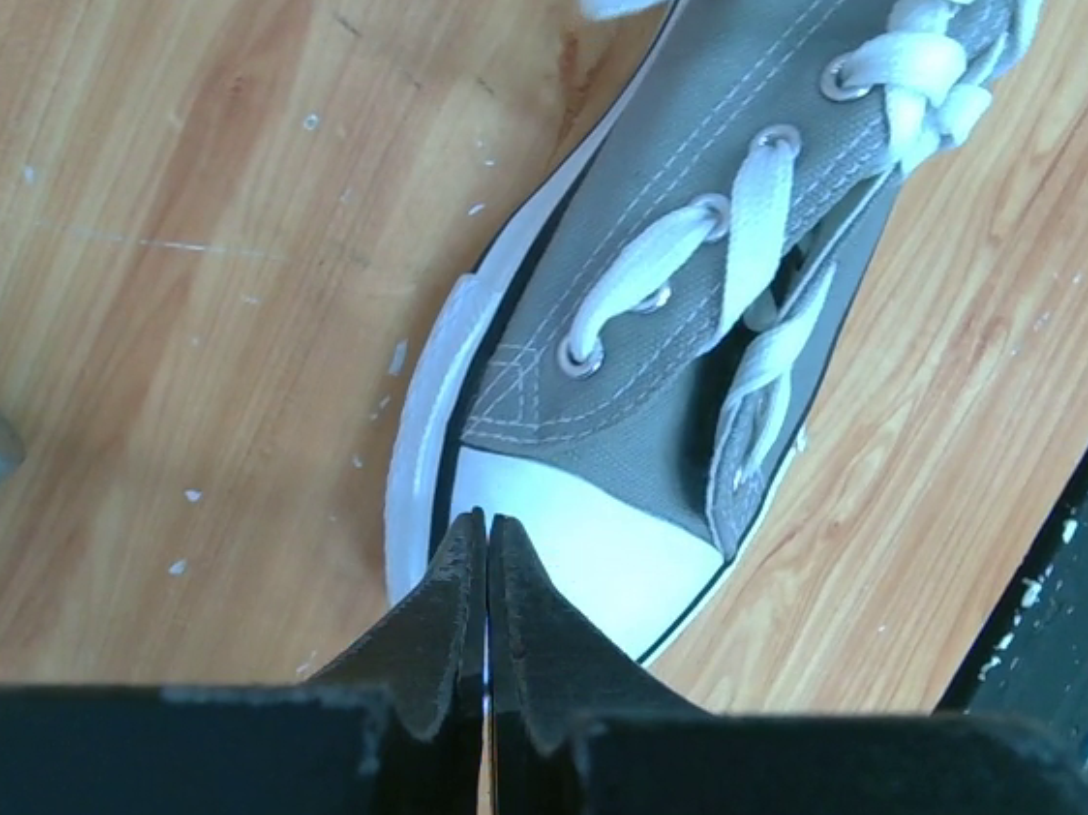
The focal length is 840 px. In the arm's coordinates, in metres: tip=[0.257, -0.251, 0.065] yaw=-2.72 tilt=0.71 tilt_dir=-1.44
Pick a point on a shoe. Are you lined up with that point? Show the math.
Shoe: pixel (628, 353)
Where the gripper would land, going straight down: (469, 505)
Gap right in the image ≈ 0.026 m
Gap up in the image ≈ 0.031 m
Image right, in the arm's axes = (cos(yaw), sin(yaw)) = (cos(-2.72), sin(-2.72)) = (-0.912, -0.409)
Image up, in the arm's axes = (-sin(yaw), cos(yaw)) = (0.409, -0.912)
Move = gap right × image right + gap up × image up = 0.026 × (-0.912, -0.409) + 0.031 × (0.409, -0.912) = (-0.011, -0.039) m
Target = tip + move = (0.257, -0.251) + (-0.011, -0.039) = (0.246, -0.290) m
Length of the move = √((-0.011)² + (-0.039)²) = 0.041 m
Lined up (within 0.02 m)? 0.041 ≥ 0.02, so no
